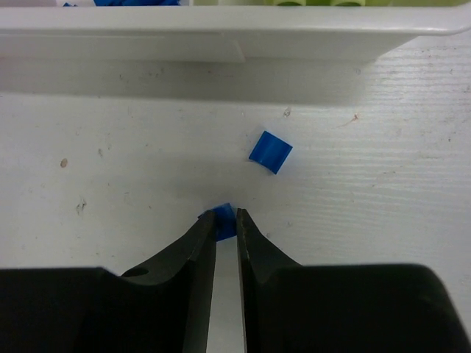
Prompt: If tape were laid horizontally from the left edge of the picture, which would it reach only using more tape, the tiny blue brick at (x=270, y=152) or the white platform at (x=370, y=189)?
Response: The white platform.

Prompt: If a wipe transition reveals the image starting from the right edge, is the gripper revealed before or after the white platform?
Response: After.

